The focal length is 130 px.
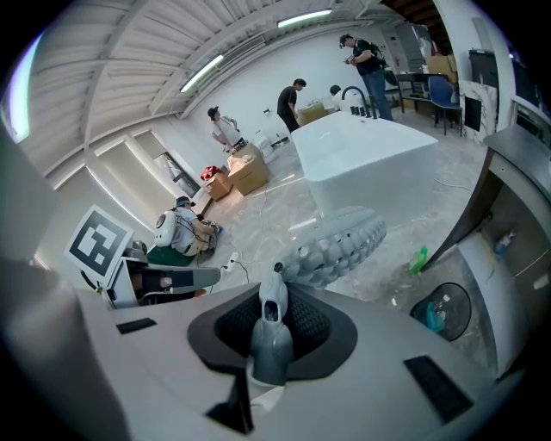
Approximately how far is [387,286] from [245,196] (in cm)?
227.3

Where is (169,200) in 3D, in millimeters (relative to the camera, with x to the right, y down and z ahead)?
(-2348, -423, 2399)

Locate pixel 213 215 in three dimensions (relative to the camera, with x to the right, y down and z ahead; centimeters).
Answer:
(-128.0, -7.5, 257.0)

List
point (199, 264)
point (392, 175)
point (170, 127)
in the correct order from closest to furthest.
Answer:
1. point (392, 175)
2. point (199, 264)
3. point (170, 127)

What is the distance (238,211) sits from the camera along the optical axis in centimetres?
209.2

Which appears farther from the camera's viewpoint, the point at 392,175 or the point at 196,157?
the point at 196,157

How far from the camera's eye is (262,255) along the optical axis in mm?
1219

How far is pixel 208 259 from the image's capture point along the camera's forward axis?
5.350ft

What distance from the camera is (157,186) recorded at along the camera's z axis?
86.71 inches

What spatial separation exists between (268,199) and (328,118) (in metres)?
1.348

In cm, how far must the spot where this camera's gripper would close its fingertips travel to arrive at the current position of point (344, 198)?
63.2

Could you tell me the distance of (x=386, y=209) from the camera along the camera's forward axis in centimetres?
63.1

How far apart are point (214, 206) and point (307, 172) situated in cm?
279.6

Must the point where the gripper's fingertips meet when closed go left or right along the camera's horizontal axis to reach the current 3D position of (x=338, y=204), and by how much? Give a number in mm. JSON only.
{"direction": "right", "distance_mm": 338}

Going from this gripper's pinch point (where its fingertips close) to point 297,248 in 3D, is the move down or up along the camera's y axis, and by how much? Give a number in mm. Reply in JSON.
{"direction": "up", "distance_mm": 29}

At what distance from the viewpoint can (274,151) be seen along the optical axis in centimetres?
354.2

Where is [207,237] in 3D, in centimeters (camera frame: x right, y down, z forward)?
(-95.8, 25.6, 172.3)

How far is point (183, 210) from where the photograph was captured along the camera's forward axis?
1.412 metres

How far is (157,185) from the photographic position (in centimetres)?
220.7

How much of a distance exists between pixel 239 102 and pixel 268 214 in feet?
12.225

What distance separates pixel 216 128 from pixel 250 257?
2.538 m

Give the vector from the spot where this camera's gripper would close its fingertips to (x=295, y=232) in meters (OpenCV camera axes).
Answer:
(0.198, 0.074, 1.082)

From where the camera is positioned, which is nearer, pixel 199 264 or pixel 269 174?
pixel 199 264

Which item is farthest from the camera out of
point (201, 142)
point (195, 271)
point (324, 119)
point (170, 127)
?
point (201, 142)

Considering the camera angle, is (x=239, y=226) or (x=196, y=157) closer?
(x=239, y=226)

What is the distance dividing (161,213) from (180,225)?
4.747 feet

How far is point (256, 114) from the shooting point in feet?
10.635
